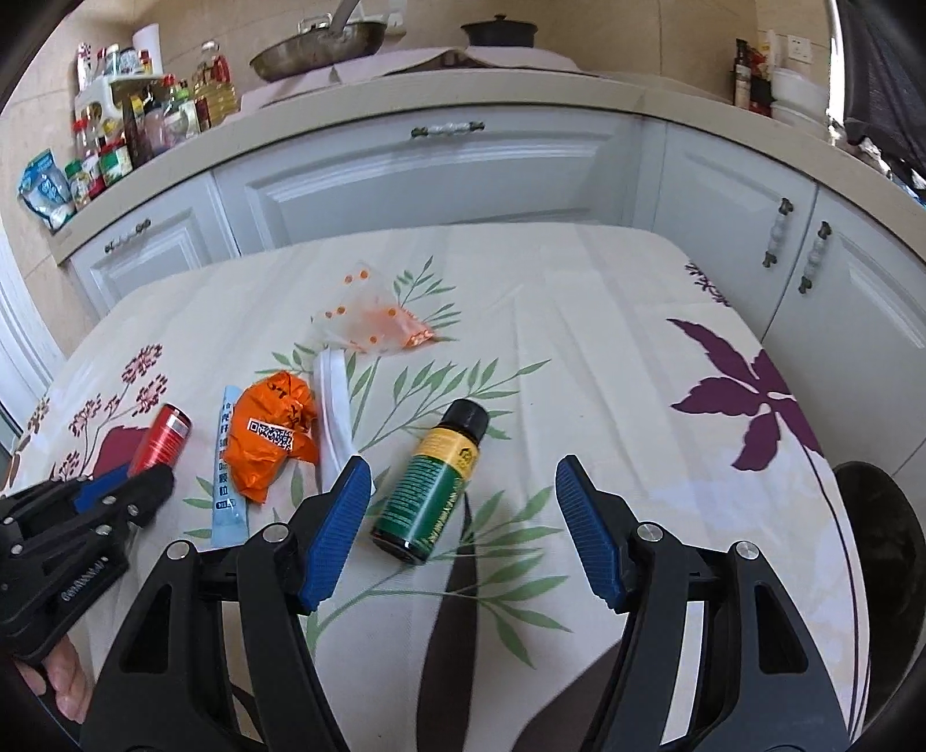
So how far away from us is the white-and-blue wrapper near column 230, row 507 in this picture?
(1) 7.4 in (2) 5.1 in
2
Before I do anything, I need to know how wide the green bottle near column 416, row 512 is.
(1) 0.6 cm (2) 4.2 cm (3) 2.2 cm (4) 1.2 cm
3
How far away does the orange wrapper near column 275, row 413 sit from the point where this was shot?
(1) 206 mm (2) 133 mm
2
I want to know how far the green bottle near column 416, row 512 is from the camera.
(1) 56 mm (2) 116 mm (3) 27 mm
2
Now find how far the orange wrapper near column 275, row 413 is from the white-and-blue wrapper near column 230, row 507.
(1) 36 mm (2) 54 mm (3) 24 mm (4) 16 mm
2
